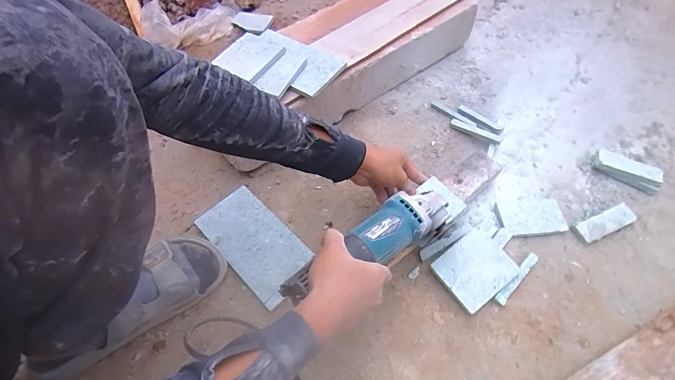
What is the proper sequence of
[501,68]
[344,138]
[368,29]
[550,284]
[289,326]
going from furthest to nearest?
1. [501,68]
2. [368,29]
3. [550,284]
4. [344,138]
5. [289,326]

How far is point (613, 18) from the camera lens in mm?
901

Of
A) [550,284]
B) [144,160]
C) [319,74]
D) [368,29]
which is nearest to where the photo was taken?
[144,160]

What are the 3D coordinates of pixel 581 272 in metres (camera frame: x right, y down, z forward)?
(0.365, 0.123, 0.527)

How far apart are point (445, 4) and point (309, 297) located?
26.78 inches

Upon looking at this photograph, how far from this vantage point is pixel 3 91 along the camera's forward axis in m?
0.15

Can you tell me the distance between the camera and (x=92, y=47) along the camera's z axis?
19.6 cm

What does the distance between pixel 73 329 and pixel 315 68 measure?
0.49 meters

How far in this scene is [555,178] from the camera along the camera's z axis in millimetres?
619

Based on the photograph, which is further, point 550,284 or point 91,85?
point 550,284

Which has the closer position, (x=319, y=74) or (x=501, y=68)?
(x=319, y=74)

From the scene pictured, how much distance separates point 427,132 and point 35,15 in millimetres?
602

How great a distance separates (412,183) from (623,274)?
1.106 ft

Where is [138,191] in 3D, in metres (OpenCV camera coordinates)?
(-0.160, 0.001, 0.285)

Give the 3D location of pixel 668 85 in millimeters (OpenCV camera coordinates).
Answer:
(718, -227, 765)

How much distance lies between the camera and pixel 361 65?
639mm

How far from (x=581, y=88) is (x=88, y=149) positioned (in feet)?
2.94

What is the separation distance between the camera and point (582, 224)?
562mm

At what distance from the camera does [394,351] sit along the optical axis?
1.536 ft

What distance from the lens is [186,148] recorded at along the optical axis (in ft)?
2.21

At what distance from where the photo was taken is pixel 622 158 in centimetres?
62.4

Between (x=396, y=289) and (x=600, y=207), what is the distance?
0.38 metres

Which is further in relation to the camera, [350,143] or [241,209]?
[241,209]
